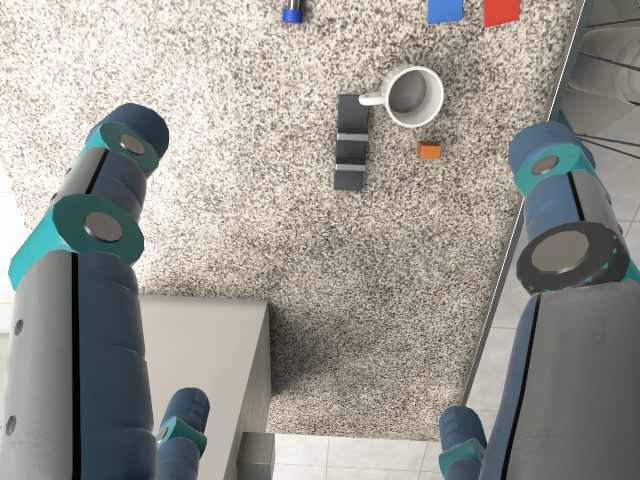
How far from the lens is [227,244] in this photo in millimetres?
750

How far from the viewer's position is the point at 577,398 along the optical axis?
0.145ft

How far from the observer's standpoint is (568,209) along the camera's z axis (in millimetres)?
66

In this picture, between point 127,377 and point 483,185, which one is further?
point 483,185

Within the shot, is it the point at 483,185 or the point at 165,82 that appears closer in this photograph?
the point at 165,82

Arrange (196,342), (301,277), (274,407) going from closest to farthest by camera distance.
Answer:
1. (196,342)
2. (301,277)
3. (274,407)

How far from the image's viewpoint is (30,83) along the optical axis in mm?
621

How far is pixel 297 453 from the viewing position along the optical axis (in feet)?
7.84

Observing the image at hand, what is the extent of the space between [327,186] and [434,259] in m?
0.26

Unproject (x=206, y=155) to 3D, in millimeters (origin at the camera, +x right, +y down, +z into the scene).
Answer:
(-199, -148, 668)

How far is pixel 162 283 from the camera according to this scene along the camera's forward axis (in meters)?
0.80

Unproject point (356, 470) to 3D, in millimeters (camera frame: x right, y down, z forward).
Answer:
(235, 1487, 2455)

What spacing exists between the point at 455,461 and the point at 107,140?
0.13 metres

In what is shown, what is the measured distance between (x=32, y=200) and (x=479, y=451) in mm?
853

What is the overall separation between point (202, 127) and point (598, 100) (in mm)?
1186

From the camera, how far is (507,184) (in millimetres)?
675

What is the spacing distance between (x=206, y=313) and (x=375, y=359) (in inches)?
15.60

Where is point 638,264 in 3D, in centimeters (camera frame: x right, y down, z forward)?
(141.2, 10.9, 168.7)

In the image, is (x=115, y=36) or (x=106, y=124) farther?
(x=115, y=36)

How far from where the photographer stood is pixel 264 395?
82.1 centimetres

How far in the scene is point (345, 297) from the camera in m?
0.80

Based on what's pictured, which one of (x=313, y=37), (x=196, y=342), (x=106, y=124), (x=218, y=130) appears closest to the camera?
(x=106, y=124)

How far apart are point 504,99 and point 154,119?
25.42 inches
